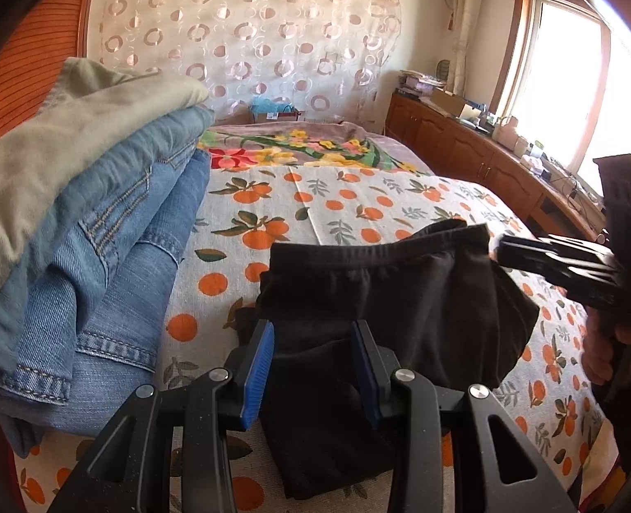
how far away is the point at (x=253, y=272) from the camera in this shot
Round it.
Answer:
18 cm from the camera.
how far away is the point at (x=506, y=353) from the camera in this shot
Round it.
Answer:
14 cm from the camera.
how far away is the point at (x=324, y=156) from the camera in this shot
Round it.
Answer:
96 cm from the camera.
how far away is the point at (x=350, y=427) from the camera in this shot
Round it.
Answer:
10 cm from the camera.
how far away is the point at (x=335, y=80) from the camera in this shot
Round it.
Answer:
156 cm from the camera.
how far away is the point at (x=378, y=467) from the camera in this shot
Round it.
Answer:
9 cm from the camera.
